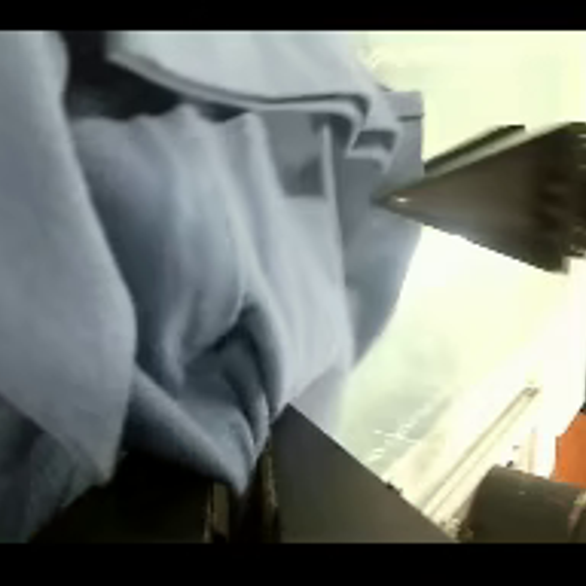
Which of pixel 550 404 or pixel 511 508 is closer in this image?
pixel 511 508

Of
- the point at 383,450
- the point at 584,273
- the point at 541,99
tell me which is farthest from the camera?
the point at 584,273

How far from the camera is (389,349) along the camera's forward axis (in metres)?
0.44

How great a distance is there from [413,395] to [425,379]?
19mm

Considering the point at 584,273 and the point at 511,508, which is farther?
the point at 584,273

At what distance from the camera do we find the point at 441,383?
0.51m

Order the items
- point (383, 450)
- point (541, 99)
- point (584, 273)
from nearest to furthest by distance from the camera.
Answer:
point (383, 450) < point (541, 99) < point (584, 273)

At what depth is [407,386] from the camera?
46.6cm

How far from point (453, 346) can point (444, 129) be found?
0.15 metres

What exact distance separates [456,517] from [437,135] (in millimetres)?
286

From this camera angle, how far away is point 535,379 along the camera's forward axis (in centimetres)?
69.5

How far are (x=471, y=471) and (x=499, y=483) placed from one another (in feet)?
0.08

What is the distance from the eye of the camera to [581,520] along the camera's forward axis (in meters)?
0.53

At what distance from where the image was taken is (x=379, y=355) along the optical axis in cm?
42.9

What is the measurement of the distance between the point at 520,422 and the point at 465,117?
308mm

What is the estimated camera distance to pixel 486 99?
51.4cm

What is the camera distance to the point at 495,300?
0.58 metres

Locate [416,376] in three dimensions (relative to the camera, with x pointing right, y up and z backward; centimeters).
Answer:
(7.9, -5.4, -47.5)

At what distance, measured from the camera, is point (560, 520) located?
1.751ft

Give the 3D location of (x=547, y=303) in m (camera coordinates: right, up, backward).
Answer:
(0.238, -0.010, -0.701)

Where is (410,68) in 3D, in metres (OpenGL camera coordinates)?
(0.066, 0.126, -0.416)

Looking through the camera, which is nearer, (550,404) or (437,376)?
(437,376)

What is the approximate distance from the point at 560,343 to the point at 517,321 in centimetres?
14.8
